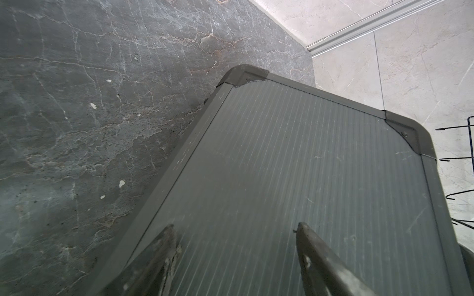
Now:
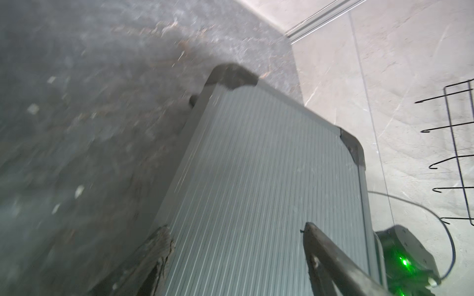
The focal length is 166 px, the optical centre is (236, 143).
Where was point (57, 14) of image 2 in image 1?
[118, 22]
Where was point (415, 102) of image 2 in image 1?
[435, 129]
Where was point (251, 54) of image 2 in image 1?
[275, 66]
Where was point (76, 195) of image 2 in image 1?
[119, 186]
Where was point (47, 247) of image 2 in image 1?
[93, 231]
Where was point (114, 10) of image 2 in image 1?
[162, 20]
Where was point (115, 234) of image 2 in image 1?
hidden
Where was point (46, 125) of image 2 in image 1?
[102, 121]
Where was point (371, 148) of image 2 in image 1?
hidden
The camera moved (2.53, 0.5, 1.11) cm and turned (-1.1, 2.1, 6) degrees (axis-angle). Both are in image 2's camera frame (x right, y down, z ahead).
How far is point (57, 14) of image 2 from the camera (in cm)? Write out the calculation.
Same point in image 1: (118, 22)
Lens distortion: small, but non-square pixels can throw off triangulation
Depth ≈ 14.8 cm
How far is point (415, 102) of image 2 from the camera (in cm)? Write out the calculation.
Same point in image 1: (435, 129)
Lens distortion: small
Without the rotation = (435, 129) rotated by (1.1, -2.1, -6) degrees = (419, 107)
Parallax in y = 107 - 102 = 5 px, too small to triangulate
Depth ≈ 46.8 cm
